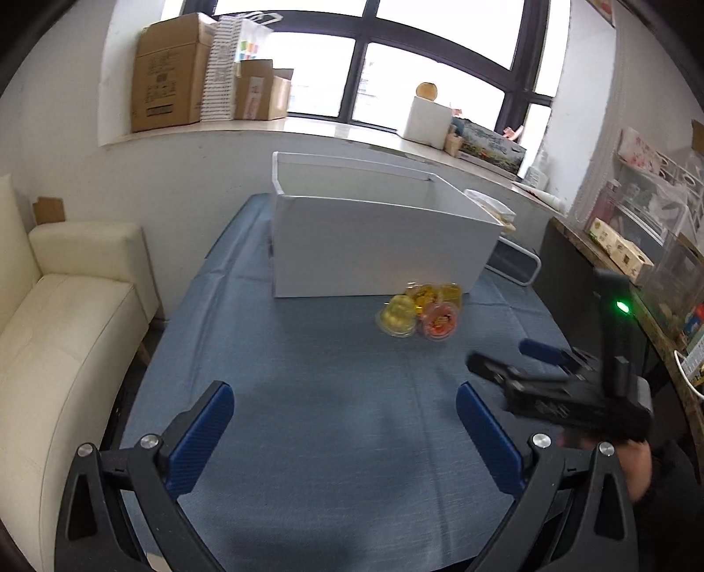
Query: At what distance from the camera does the spot at column 457, row 212 appear?
Result: around 39.0 centimeters
Query: Which one is more distant from the lens: the spot at column 220, row 204 or the blue tablecloth near column 330, row 418?
Result: the spot at column 220, row 204
Query: Tell me how far into the scene the white box near column 374, row 247 sits, measured from the camera.
Result: around 27.9 centimeters
Query: Along the viewing direction, how far away is the spot at column 385, row 194?
Result: around 44.9 centimeters
Query: So how far away from us is the spot at column 139, row 245 in this picture?
Result: around 60.2 centimeters
Query: Does the camera see the spot at column 160, row 219 from a shorter distance than the spot at column 537, row 302? Return a boolean.
Result: false
